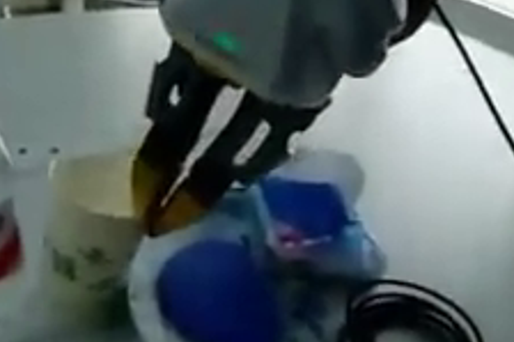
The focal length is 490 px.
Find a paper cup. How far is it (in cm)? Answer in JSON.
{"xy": [90, 239], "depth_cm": 27.0}
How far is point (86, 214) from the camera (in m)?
0.27
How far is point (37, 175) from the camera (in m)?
0.45
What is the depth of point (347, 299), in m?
0.34
